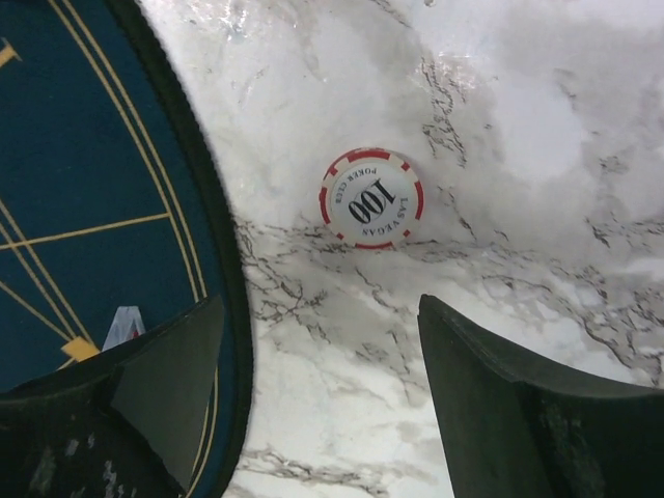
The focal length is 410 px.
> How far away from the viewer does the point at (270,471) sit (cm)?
Estimated at 24.8 cm.
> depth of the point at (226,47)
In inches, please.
About 5.8 in from the camera.
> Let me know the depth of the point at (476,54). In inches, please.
5.5 in, roughly.
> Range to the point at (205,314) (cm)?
Around 13.1 cm.
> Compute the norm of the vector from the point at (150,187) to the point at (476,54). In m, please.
About 0.136 m apart.
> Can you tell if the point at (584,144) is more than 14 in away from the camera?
No
